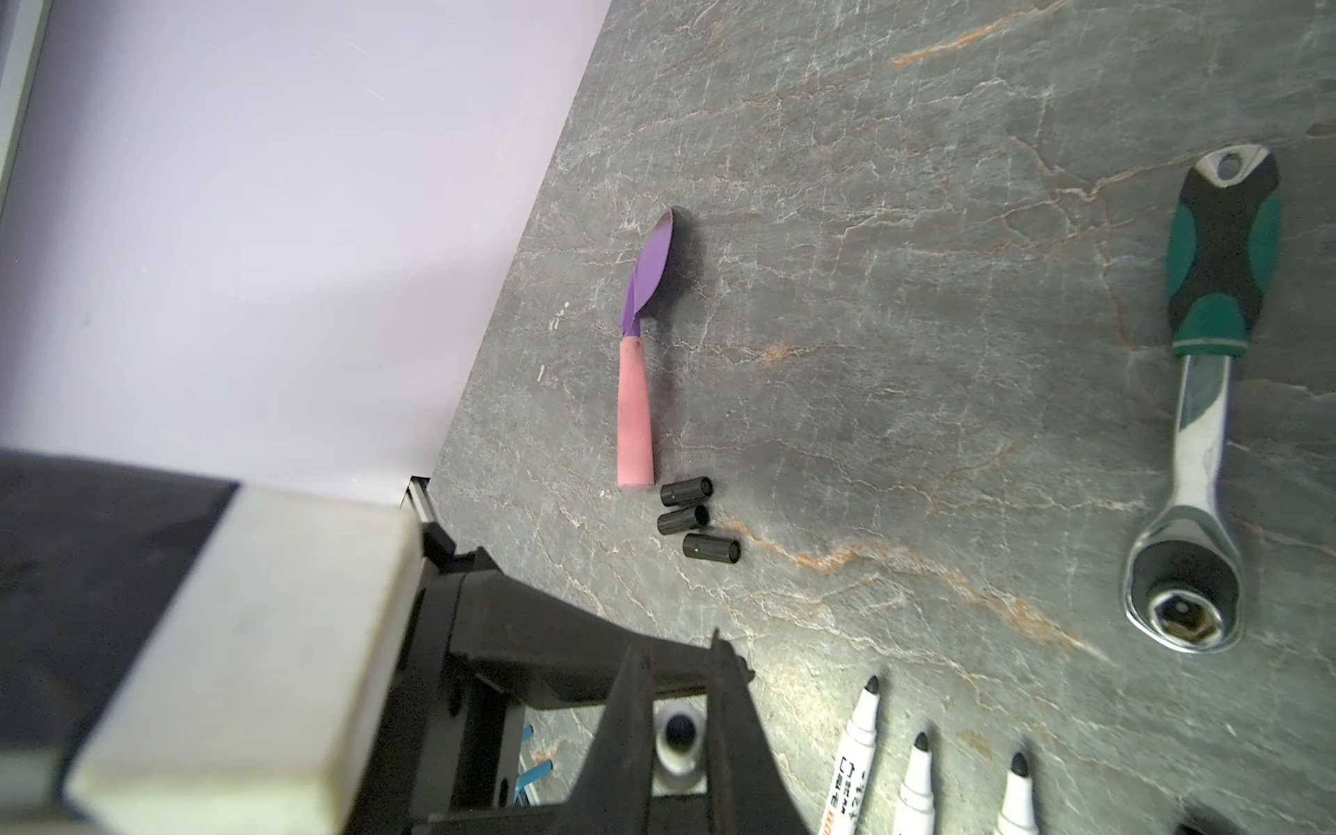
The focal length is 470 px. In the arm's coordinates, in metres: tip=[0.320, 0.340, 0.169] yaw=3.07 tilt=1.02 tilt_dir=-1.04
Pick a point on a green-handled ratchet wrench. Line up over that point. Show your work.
Green-handled ratchet wrench: pixel (1185, 561)
Where the gripper would land: (674, 673)
Offset right in the picture ≈ 0.085 m
Offset up in the picture ≈ 0.021 m
Picture right, in the arm's axes = (cos(yaw), sin(yaw)) = (cos(3.07), sin(3.07)) = (-0.997, 0.072)
Picture up, in the arm's axes = (-sin(yaw), cos(yaw)) = (-0.072, -0.997)
Move = offset right × picture right + offset up × picture up = 0.085 × (-0.997, 0.072) + 0.021 × (-0.072, -0.997) = (-0.086, -0.015) m
New position = tip + move = (0.320, 0.340) + (-0.086, -0.015) = (0.234, 0.325) m
Distance to move = √((-0.086)² + (-0.015)²) = 0.087 m
Lined up to begin with (within 0.02 m)? 0.087 ≥ 0.02, so no
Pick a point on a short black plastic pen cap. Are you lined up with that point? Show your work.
Short black plastic pen cap: pixel (702, 546)
Where the gripper would land: (674, 673)
Offset right in the picture ≈ -0.110 m, after correcting for the viewing angle (in raw pixels, the point is right of the landing spot)
Offset up in the picture ≈ 0.031 m
Picture right, in the arm's axes = (cos(yaw), sin(yaw)) = (cos(3.07), sin(3.07)) = (-0.997, 0.072)
Picture up, in the arm's axes = (-sin(yaw), cos(yaw)) = (-0.072, -0.997)
Move = offset right × picture right + offset up × picture up = -0.110 × (-0.997, 0.072) + 0.031 × (-0.072, -0.997) = (0.107, -0.039) m
New position = tip + move = (0.320, 0.340) + (0.107, -0.039) = (0.427, 0.301) m
Distance to move = √(0.107² + (-0.039)²) = 0.114 m
Lined up (within 0.02 m)? 0.114 ≥ 0.02, so no
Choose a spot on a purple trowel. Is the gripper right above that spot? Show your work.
Purple trowel: pixel (633, 387)
Where the gripper would land: (674, 673)
Offset right in the picture ≈ -0.158 m
Offset up in the picture ≈ 0.131 m
Picture right, in the arm's axes = (cos(yaw), sin(yaw)) = (cos(3.07), sin(3.07)) = (-0.997, 0.072)
Picture up, in the arm's axes = (-sin(yaw), cos(yaw)) = (-0.072, -0.997)
Move = offset right × picture right + offset up × picture up = -0.158 × (-0.997, 0.072) + 0.131 × (-0.072, -0.997) = (0.148, -0.142) m
New position = tip + move = (0.320, 0.340) + (0.148, -0.142) = (0.468, 0.198) m
Distance to move = √(0.148² + (-0.142)²) = 0.205 m
Lined up (within 0.02 m)? 0.205 ≥ 0.02, so no
